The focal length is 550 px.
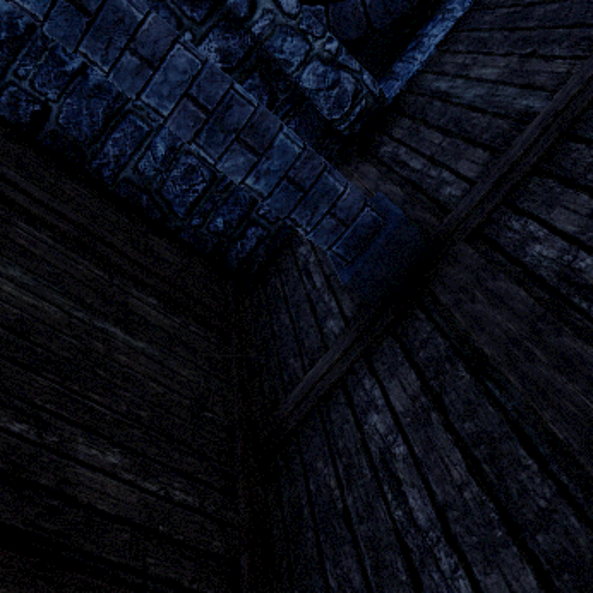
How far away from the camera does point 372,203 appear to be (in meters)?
3.28

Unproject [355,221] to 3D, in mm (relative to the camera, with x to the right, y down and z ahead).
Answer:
(354, -414, 3164)

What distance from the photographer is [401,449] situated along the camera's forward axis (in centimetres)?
252

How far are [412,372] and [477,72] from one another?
2760 millimetres

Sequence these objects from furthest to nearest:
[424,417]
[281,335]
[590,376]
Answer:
[281,335], [424,417], [590,376]

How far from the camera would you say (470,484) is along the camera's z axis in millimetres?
2060

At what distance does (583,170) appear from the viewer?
261 cm

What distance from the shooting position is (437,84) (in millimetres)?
4913

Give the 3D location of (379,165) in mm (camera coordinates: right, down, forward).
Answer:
(766, -1146, 4955)

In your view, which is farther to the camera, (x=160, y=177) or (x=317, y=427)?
(x=160, y=177)

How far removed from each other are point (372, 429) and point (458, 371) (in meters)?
0.58

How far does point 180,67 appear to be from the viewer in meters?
2.78

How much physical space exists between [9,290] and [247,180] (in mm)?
1444

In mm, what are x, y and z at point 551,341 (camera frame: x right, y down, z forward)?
(1030, 185, 2105)

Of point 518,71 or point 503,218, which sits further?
point 518,71

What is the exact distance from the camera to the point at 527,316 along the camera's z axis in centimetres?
230

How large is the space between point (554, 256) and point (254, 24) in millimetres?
3719

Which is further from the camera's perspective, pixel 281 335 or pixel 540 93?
pixel 281 335

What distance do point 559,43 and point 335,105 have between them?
225 cm

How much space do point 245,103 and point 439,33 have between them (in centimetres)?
360

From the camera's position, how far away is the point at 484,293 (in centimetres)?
264

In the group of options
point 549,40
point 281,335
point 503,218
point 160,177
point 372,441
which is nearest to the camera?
point 372,441

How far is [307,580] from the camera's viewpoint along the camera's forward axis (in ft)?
8.30
